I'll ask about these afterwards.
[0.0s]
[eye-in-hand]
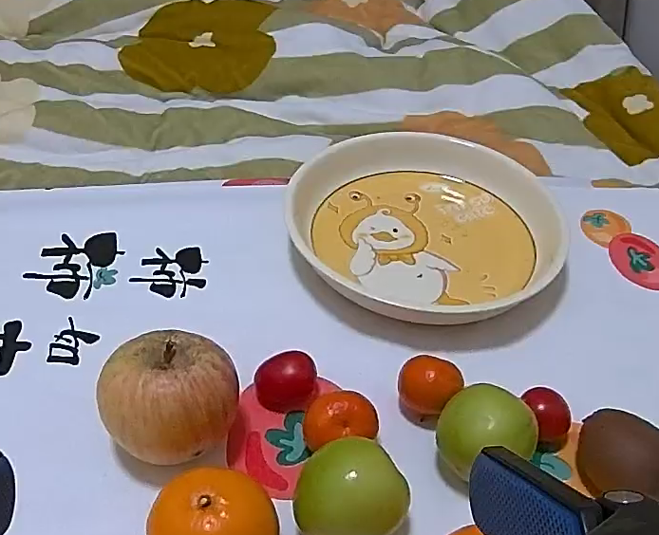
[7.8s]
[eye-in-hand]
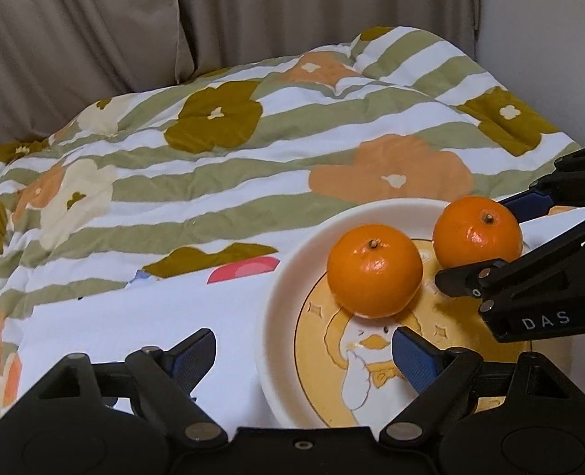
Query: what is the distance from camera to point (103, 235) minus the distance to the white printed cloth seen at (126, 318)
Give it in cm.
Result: Point (103, 235) is 34.8 centimetres farther back.
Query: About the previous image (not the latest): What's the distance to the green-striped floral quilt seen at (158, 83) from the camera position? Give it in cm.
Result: Maybe 102.4 centimetres.
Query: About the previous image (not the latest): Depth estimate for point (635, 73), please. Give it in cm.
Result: It's 105.8 centimetres away.
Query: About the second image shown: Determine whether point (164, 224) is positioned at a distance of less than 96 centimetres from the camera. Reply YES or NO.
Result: YES
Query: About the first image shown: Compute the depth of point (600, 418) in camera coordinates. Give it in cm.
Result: Point (600, 418) sits about 36.0 centimetres away.
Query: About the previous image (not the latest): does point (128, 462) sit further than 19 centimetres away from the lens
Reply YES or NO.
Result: YES
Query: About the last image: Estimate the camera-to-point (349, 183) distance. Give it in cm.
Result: Maybe 56.2 centimetres.
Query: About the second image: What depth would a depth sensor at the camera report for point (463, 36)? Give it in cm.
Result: Depth: 99.2 centimetres.
